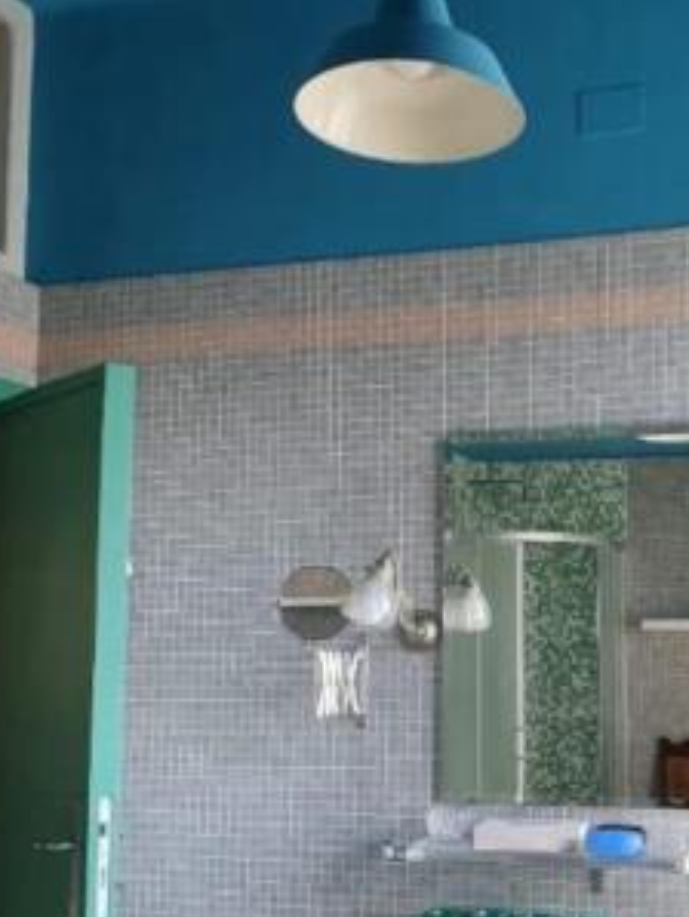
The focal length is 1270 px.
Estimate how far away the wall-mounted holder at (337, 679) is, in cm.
245.5
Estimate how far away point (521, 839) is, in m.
2.293
